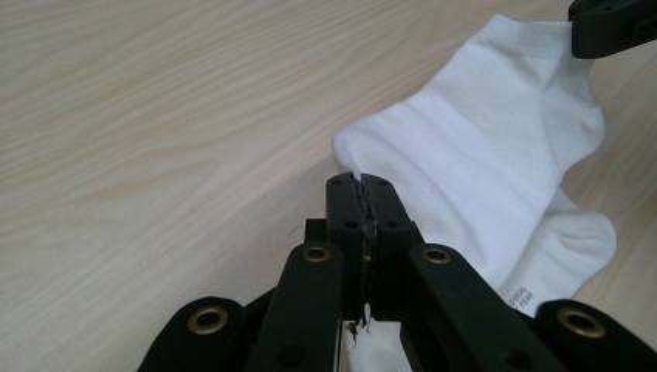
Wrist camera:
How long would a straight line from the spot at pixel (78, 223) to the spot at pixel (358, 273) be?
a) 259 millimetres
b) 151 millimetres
b) 151 millimetres
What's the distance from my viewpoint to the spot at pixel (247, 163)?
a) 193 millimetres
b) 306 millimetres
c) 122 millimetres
a) 193 millimetres
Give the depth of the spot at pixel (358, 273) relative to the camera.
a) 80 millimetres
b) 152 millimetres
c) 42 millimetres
a) 80 millimetres
